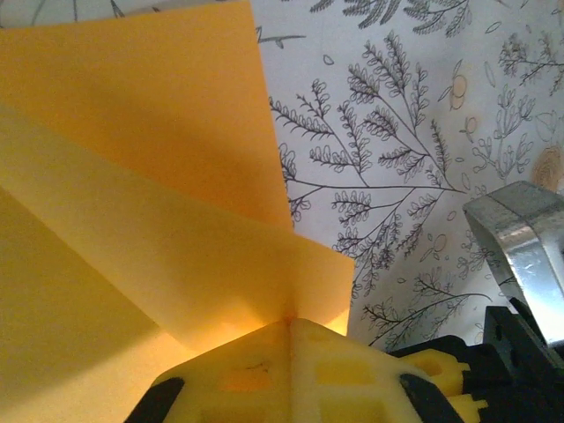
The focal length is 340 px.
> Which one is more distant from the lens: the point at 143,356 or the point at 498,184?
The point at 498,184
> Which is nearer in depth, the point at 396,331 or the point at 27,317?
The point at 27,317
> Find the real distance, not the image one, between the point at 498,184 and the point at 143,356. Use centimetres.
Roughly 17.9 cm
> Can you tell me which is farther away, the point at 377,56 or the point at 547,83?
The point at 547,83
